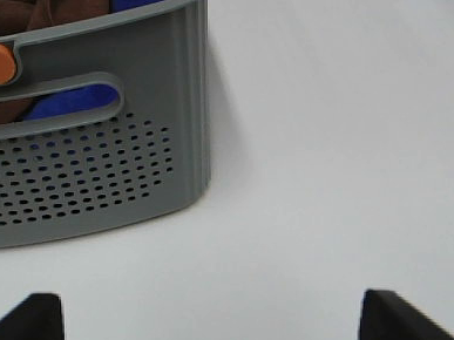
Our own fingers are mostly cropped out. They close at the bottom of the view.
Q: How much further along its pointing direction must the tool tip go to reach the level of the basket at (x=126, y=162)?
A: About 26.8 cm along the axis.
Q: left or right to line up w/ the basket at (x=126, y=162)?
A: My answer: left.
